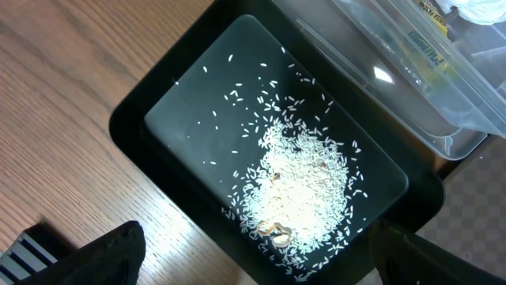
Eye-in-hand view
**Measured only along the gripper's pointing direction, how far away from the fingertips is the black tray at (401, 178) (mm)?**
about 152mm

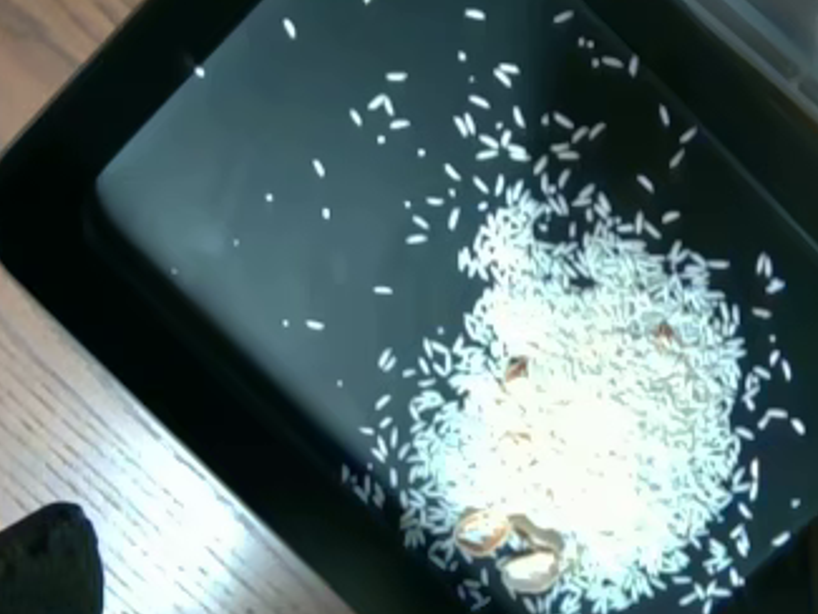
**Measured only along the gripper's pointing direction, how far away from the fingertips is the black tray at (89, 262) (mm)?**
about 169mm

